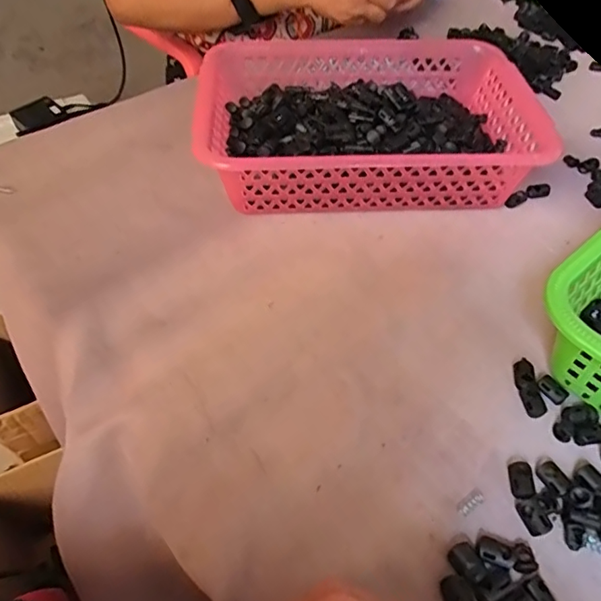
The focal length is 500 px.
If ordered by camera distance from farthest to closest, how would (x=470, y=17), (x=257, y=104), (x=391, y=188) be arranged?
(x=470, y=17)
(x=257, y=104)
(x=391, y=188)

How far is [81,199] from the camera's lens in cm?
46.8

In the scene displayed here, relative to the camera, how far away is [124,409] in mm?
329

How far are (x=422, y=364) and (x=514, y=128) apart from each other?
10.32 inches

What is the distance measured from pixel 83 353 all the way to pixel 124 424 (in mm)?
71

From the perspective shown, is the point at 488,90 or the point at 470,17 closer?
the point at 488,90

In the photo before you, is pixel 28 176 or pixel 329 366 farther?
pixel 28 176

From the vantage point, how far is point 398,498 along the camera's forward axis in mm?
301

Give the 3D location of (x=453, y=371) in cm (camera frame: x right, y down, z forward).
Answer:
(11.0, 5.1, 36.2)

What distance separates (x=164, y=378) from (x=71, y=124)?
346mm

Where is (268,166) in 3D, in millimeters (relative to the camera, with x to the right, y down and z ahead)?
(-26, -107, 401)

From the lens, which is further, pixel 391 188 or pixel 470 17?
pixel 470 17

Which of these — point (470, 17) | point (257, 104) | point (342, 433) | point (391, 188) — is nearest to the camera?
point (342, 433)

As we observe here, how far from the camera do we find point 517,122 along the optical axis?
0.470 m

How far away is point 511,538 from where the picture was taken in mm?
286

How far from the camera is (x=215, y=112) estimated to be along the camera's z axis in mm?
460

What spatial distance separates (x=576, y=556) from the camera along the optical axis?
0.281 meters

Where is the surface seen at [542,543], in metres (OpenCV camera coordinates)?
(0.136, 0.137, 0.284)

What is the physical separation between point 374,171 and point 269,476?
0.833 ft

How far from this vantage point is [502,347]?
381 mm

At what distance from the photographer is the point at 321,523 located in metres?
0.290

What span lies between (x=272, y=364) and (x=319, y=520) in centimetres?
10.3

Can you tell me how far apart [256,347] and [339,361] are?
0.059 meters
